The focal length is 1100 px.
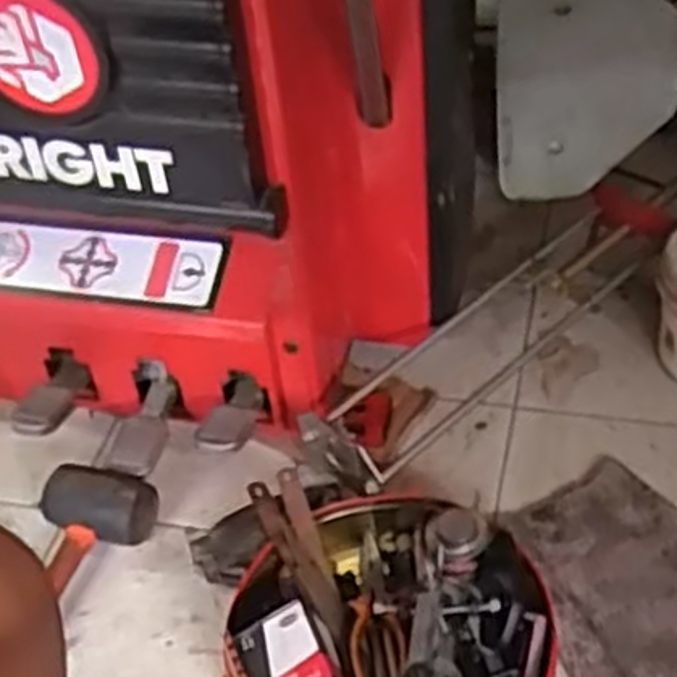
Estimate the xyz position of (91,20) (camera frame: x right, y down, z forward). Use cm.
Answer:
(-17.1, -22.1, 79.1)

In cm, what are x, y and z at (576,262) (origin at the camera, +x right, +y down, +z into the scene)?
(24.2, -7.7, 110.7)

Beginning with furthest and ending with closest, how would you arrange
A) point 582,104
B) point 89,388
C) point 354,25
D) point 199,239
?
point 89,388
point 582,104
point 199,239
point 354,25

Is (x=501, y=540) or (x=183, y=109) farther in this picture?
(x=501, y=540)

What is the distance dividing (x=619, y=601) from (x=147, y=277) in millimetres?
485

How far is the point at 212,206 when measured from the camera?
2.868 ft

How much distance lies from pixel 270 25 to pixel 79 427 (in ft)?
1.548

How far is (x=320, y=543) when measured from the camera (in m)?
0.950

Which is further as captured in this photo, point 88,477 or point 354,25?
point 88,477

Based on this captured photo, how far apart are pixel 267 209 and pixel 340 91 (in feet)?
0.375

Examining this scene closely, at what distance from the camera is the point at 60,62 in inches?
32.55

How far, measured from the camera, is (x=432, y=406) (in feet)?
3.657

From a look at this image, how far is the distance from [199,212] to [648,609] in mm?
501

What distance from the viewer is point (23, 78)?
2.765ft

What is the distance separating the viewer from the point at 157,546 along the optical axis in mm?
1008

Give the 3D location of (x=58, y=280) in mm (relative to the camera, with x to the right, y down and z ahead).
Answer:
(-226, -47, 919)

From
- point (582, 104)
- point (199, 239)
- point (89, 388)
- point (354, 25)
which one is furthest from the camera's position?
point (89, 388)

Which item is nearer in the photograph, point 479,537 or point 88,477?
point 479,537

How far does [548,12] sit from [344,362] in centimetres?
40.0

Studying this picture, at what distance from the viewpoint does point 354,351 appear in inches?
44.74

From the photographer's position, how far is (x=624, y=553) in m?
0.958

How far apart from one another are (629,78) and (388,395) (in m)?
0.374

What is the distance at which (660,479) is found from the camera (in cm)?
102.9
